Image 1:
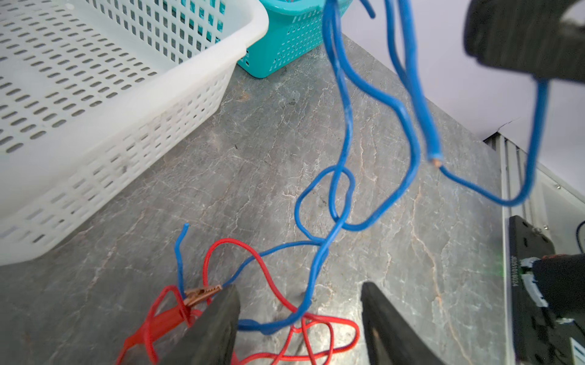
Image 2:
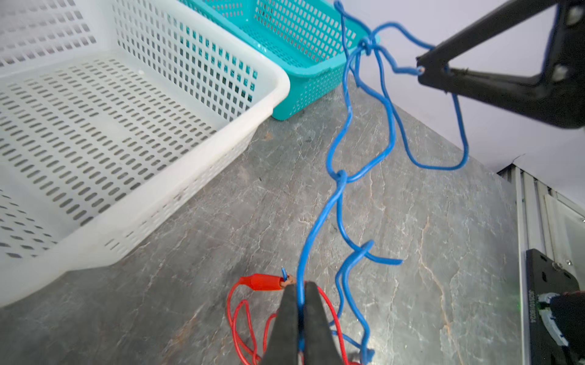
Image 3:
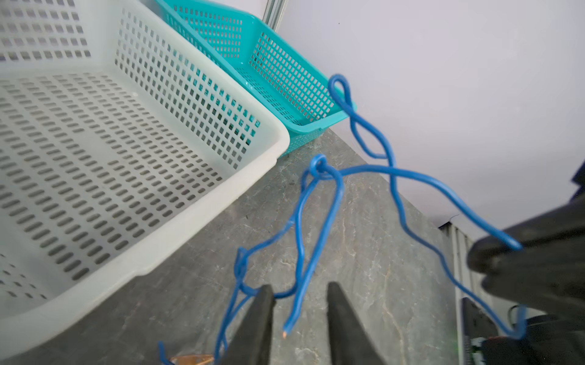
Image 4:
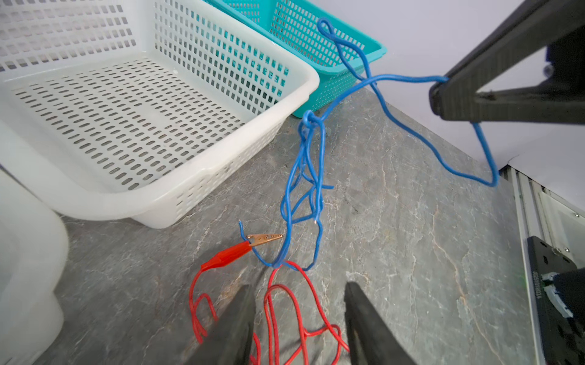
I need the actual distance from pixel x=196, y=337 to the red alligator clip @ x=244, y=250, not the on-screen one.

About 2.8 in.

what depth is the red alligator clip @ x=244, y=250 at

About 7.8 in.

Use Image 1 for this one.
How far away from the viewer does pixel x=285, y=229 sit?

About 8.0 in.

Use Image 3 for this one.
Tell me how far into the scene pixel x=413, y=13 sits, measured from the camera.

About 17.3 in.

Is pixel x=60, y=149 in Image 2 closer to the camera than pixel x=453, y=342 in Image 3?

Yep.

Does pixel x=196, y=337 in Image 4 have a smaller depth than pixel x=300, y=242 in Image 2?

Yep.

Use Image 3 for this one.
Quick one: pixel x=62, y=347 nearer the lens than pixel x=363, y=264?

Yep.

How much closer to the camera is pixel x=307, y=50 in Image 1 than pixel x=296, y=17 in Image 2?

4.2 in.

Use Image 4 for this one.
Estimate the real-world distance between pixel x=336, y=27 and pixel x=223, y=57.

About 11.3 in.

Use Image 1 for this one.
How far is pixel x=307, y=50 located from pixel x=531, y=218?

About 18.0 in.

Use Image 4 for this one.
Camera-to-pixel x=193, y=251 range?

About 7.8 in.

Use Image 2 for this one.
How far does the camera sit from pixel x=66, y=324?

About 6.2 in.

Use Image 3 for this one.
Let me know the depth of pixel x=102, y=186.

About 8.5 in.

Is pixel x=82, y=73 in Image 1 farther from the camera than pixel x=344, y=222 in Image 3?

Nope.

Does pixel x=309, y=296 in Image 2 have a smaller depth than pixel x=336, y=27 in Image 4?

Yep.

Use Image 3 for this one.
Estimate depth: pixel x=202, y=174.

About 11.2 in.

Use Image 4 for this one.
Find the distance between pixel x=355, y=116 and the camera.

About 17.0 in.

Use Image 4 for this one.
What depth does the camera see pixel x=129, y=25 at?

About 12.7 in.

